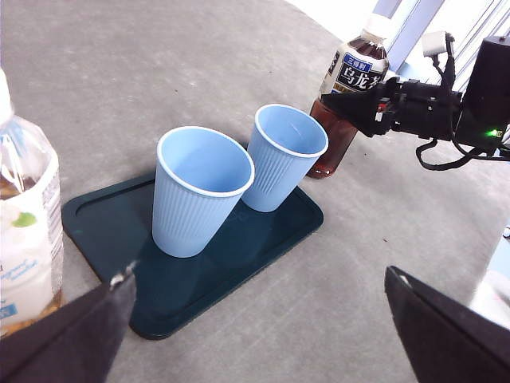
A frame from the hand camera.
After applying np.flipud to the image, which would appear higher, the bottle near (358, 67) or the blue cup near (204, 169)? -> the blue cup
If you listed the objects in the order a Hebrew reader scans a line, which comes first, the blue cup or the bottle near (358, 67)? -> the bottle
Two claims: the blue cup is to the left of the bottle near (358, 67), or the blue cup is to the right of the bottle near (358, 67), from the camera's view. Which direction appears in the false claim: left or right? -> right
